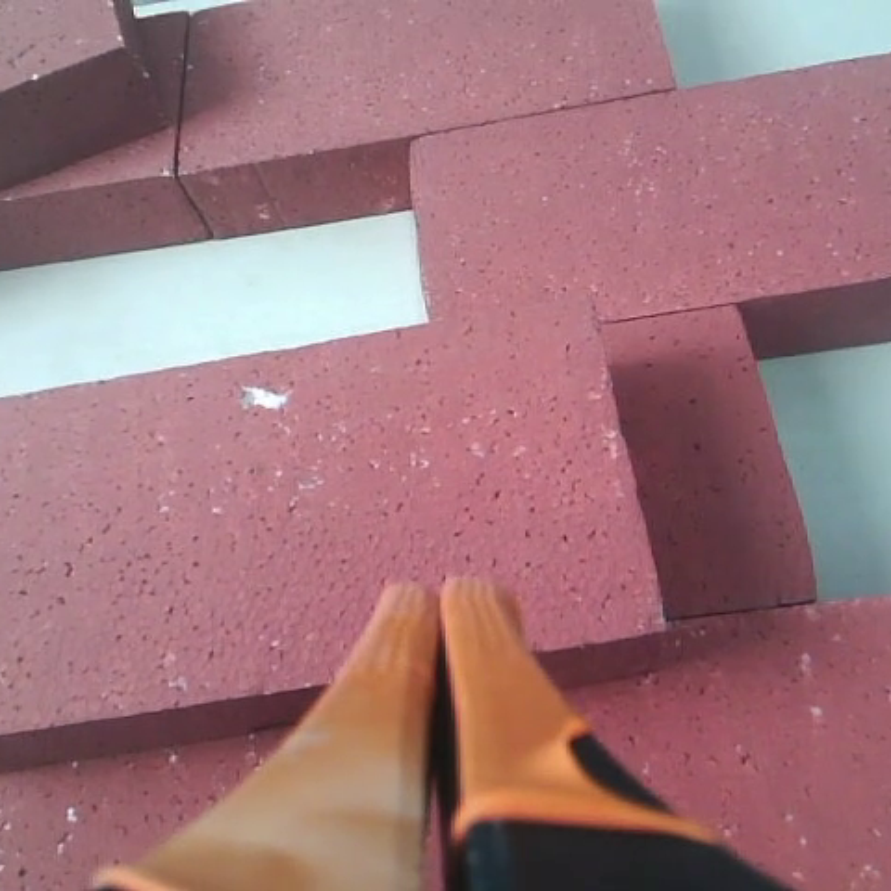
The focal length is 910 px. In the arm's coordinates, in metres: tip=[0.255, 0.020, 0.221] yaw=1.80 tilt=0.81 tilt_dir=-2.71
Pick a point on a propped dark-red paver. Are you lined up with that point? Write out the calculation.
Propped dark-red paver: at (721, 511)
Where the gripper would land, going straight down: (552, 756)
Error right in the image ≈ 0.061 m
Error up in the image ≈ 0.080 m
Image right, in the arm's axes = (cos(yaw), sin(yaw)) = (cos(1.80), sin(1.80)) = (-0.227, 0.974)
Image up, in the arm's axes = (-sin(yaw), cos(yaw)) = (-0.974, -0.227)
Move = error right · image right + error up · image up = 0.061 · (-0.227, 0.974) + 0.080 · (-0.974, -0.227) = (-0.092, 0.041) m
Goal = tip + move = (0.255, 0.020) + (-0.092, 0.041) = (0.163, 0.061) m
Distance to move = √((-0.092)² + 0.041²) = 0.101 m
Lined up (within 0.02 m)? 0.101 ≥ 0.02, so no
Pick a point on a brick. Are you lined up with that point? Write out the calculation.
Brick: at (828, 199)
Where the gripper would land, going straight down: (552, 756)
Error right in the image ≈ 0.118 m
Error up in the image ≈ 0.215 m
Image right, in the arm's axes = (cos(yaw), sin(yaw)) = (cos(1.80), sin(1.80)) = (-0.227, 0.974)
Image up, in the arm's axes = (-sin(yaw), cos(yaw)) = (-0.974, -0.227)
Move = error right · image right + error up · image up = 0.118 · (-0.227, 0.974) + 0.215 · (-0.974, -0.227) = (-0.236, 0.066) m
Goal = tip + move = (0.255, 0.020) + (-0.236, 0.066) = (0.019, 0.086) m
Distance to move = √((-0.236)² + 0.066²) = 0.245 m
Lined up (within 0.02 m)? 0.245 ≥ 0.02, so no
